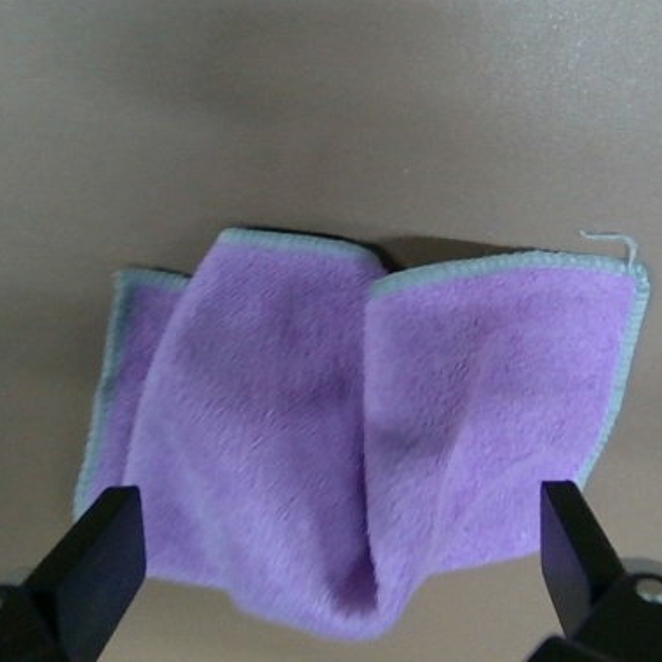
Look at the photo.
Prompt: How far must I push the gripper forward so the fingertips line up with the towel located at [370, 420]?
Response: about 3.8 cm

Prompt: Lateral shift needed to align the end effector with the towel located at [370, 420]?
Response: right 0.5 cm

